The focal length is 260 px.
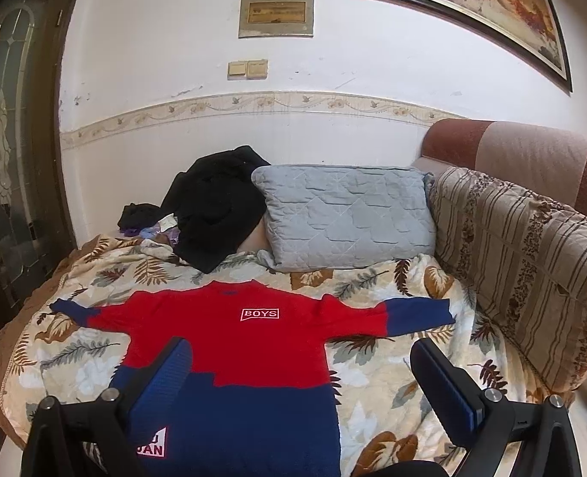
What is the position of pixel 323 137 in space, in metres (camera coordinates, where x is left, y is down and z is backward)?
(-0.128, -0.440, -1.075)

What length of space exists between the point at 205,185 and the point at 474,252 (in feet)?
3.016

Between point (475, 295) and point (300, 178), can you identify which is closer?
point (475, 295)

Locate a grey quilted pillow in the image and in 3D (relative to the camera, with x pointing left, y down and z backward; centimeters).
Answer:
[346, 216], at (-16.2, -6.9, -78.9)

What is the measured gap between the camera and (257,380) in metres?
0.396

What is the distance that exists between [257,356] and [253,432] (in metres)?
0.162

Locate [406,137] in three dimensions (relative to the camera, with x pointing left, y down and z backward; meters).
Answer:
(-0.513, -0.478, -1.072)

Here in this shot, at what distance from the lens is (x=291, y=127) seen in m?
1.054

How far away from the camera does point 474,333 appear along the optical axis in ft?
1.583

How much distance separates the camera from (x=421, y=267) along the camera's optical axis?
2.318 ft

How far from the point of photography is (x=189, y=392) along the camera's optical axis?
1.175 ft

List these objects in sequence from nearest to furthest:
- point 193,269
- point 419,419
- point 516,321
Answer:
point 419,419, point 516,321, point 193,269

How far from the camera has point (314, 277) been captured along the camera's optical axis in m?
0.720

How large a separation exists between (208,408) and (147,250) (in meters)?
0.616

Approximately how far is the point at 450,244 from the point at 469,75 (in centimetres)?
98.9

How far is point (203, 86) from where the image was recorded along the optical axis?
96.8cm

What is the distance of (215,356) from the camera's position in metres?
0.443

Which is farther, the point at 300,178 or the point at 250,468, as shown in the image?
the point at 300,178
